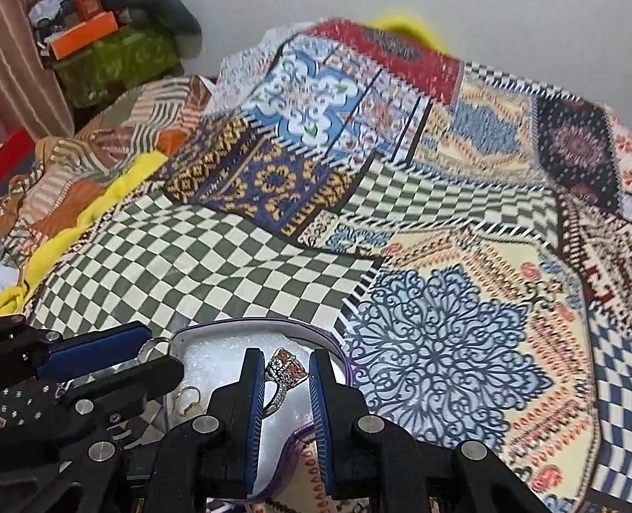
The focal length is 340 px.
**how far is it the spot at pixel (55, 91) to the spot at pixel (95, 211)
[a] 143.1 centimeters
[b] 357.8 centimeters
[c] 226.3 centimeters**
[a]

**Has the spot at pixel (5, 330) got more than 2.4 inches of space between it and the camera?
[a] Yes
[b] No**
[a]

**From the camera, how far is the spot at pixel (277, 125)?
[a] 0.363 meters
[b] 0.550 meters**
[a]

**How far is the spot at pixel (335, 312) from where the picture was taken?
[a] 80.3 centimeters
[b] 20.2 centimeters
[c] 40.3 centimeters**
[b]

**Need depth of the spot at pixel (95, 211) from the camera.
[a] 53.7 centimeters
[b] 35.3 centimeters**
[b]

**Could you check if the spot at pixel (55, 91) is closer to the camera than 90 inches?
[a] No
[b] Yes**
[b]

